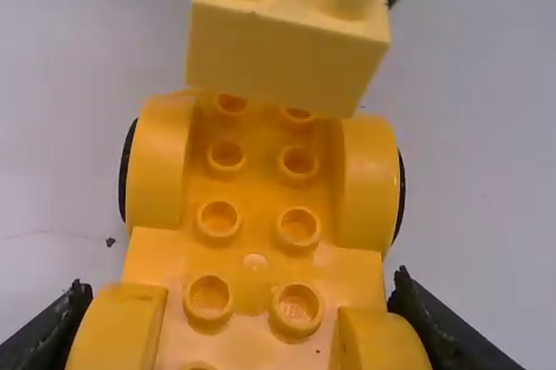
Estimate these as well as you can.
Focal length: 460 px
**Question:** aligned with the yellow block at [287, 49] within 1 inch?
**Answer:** no

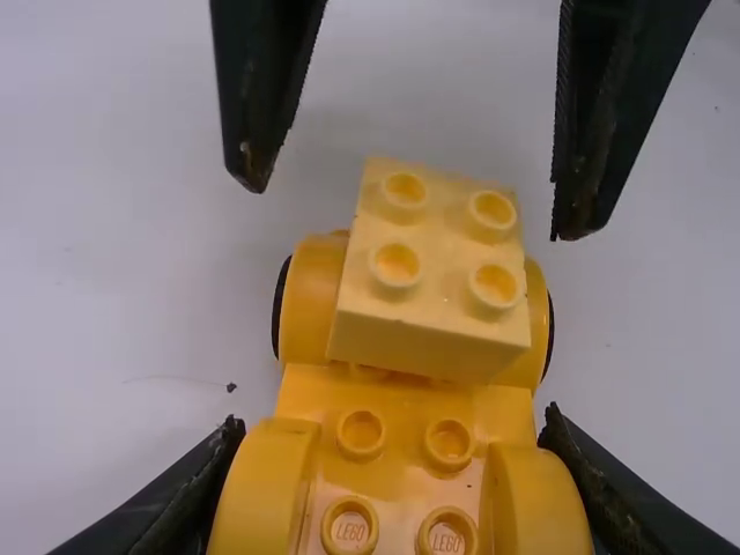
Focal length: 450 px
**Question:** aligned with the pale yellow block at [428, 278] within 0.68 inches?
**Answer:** no

